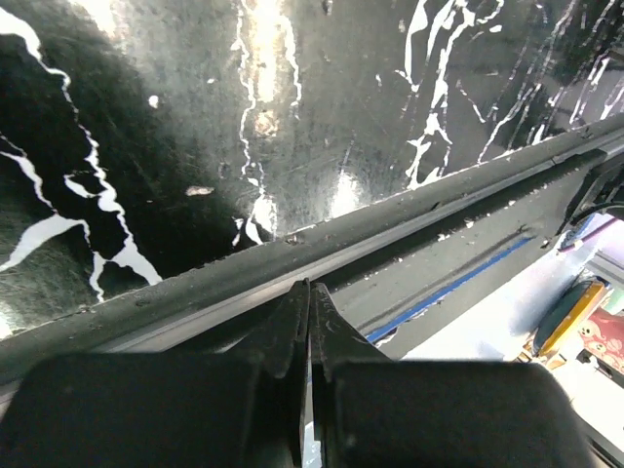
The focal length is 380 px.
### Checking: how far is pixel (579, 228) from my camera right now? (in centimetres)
It's about 41.8 cm away.

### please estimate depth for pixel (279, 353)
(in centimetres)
Looks like 7.7 cm.

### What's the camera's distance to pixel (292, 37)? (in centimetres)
9.1 cm from the camera.

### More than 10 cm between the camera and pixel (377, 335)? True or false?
True.

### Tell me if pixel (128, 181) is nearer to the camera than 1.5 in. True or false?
False.

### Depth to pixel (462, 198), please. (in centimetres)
Looks like 23.6 cm.

